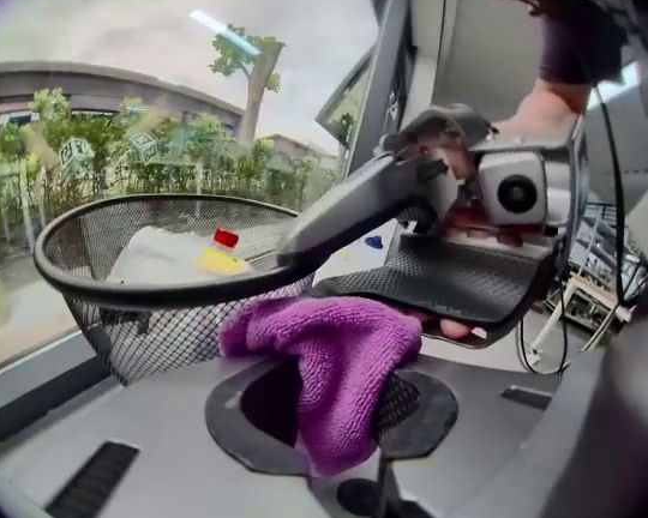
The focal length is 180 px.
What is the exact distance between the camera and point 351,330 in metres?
0.08

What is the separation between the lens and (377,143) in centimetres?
86.3

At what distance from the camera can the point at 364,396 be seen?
66mm

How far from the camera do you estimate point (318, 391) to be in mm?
75

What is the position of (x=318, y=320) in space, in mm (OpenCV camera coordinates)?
(-2, 28, 80)

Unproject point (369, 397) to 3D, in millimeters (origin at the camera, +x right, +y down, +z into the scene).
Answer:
(19, 60, 66)

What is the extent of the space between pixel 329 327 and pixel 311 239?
1.62 inches

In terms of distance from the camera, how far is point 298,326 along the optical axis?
79 mm

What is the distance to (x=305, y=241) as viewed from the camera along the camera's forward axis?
80 mm

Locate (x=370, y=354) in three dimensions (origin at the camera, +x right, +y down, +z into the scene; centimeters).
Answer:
(2.0, 4.2, 7.3)

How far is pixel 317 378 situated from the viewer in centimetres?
7.5

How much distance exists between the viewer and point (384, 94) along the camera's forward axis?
73.7 cm

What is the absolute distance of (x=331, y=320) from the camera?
0.08m
